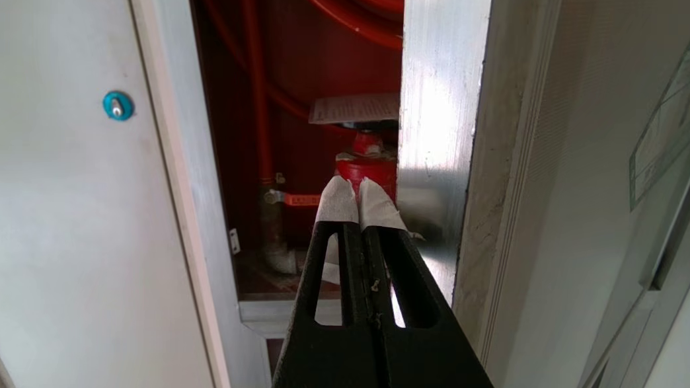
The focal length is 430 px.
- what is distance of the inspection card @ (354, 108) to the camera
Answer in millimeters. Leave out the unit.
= 595
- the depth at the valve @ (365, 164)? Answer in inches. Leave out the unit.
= 24.0
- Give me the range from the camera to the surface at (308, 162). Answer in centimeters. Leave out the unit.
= 70.2
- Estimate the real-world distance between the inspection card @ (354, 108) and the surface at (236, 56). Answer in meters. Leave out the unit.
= 0.182
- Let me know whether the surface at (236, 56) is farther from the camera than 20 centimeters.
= Yes
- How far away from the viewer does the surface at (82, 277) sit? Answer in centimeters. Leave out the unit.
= 87.1
